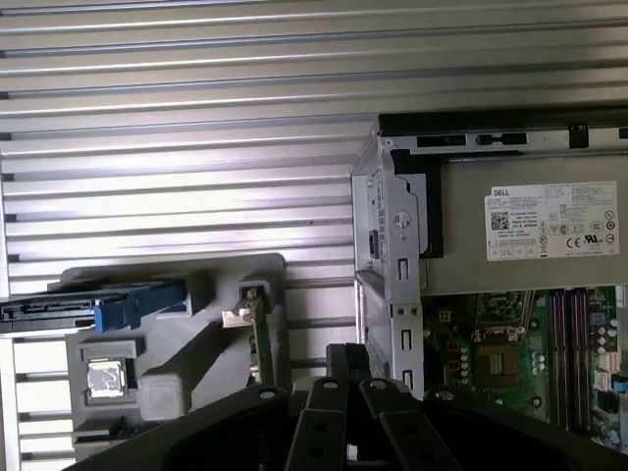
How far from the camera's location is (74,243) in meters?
0.379

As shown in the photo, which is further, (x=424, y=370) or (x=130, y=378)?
(x=130, y=378)

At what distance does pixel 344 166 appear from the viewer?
14.71 inches

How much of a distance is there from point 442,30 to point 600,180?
223 millimetres

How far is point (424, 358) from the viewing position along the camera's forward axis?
215 mm

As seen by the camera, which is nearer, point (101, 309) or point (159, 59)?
point (101, 309)

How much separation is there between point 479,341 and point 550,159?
0.670 ft

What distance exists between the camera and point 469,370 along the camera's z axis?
0.367 metres

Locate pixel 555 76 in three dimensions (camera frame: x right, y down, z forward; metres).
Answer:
(0.231, -0.157, 0.367)

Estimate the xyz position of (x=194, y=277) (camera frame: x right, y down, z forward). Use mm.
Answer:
(-109, 34, 352)

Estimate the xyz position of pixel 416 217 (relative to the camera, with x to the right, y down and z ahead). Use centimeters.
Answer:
(5.4, -1.2, 20.7)

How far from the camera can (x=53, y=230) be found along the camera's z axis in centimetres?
37.9

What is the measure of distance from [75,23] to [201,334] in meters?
0.323

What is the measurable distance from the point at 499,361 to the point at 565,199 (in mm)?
204

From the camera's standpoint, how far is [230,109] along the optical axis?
37.3 cm

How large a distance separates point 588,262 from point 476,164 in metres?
0.087

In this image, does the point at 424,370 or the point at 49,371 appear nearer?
the point at 424,370

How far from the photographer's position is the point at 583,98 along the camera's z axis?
368 millimetres

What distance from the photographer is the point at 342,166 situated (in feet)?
1.227

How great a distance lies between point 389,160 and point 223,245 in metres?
0.218

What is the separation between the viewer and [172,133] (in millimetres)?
374
